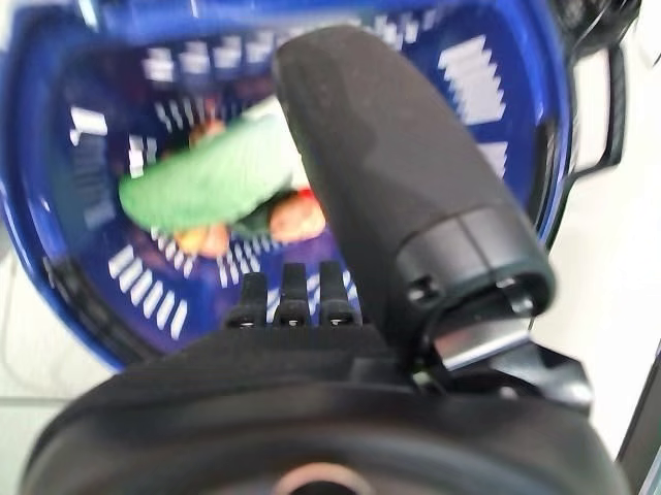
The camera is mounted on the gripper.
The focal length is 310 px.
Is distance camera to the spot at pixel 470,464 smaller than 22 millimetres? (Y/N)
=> N
